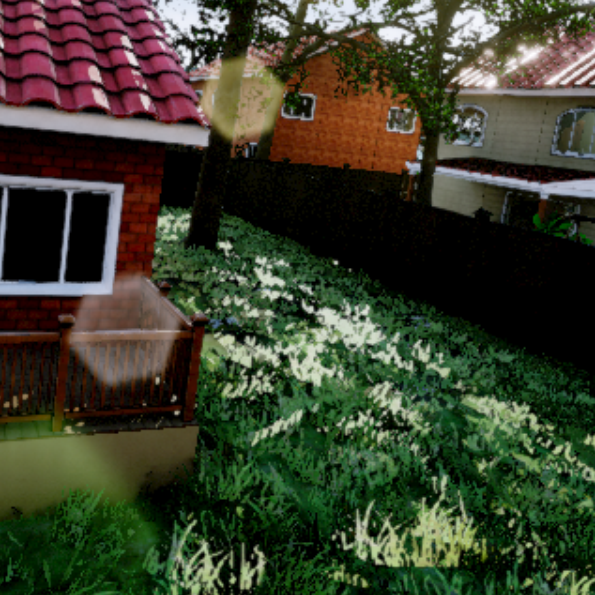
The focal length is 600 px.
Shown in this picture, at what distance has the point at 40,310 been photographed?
6.98m

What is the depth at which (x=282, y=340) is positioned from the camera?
11.4 metres

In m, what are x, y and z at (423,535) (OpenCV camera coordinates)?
(1.14, 2.25, 6.66)

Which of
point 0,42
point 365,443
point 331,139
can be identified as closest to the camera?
point 0,42

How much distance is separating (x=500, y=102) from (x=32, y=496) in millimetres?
23181

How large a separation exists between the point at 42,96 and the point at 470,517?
6.14 metres

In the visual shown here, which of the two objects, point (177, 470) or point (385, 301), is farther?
point (385, 301)

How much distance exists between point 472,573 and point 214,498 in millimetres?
2407

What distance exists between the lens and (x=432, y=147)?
677 inches

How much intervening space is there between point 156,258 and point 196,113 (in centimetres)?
921

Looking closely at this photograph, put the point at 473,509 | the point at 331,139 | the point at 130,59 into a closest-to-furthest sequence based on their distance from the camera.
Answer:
the point at 130,59
the point at 473,509
the point at 331,139

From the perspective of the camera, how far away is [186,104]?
6627 mm

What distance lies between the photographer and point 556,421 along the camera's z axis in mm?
9761

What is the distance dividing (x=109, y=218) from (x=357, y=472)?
4.05 m

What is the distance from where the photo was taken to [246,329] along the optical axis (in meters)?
11.6

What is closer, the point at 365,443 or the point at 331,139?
the point at 365,443

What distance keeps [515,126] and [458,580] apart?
69.0 ft

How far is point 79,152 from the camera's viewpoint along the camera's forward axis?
6613 millimetres

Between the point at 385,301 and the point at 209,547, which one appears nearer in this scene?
the point at 209,547

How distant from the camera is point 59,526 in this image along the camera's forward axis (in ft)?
18.3

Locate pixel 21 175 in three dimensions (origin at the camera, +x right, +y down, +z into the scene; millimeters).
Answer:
(-3162, -1382, 6353)

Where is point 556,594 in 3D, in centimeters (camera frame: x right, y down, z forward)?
(216, 249, 623)

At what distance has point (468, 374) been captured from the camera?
11.2 metres
